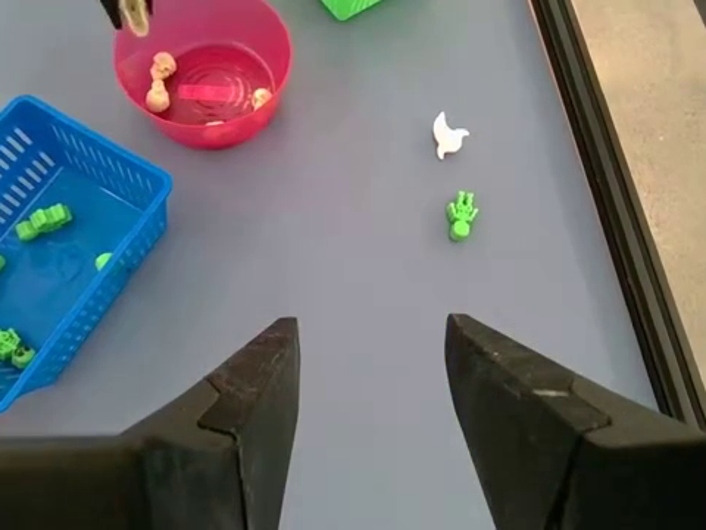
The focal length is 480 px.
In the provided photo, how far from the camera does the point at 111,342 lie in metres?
0.290

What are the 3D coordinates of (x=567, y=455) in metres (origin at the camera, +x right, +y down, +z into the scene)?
(0.027, 0.025, 0.063)

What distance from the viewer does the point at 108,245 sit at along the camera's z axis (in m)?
0.305

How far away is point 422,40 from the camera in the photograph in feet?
1.292

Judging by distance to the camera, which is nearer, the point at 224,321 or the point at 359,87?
the point at 224,321

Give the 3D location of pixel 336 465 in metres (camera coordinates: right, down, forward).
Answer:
(-0.011, 0.120, 0.285)

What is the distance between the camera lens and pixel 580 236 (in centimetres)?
35.6

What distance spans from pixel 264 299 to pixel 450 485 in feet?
0.530

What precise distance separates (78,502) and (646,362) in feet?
1.211

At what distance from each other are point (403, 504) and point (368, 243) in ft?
0.539

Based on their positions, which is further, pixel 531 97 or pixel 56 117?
pixel 531 97

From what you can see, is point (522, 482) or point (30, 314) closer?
point (522, 482)

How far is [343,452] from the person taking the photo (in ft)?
0.946

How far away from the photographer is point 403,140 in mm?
361

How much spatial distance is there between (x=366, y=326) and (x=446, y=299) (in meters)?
0.057

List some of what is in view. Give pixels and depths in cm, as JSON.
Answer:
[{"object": "white trinket", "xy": [447, 136], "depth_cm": 35.6}]

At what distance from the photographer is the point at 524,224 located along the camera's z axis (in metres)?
0.352

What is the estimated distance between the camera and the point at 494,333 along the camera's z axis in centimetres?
9.5
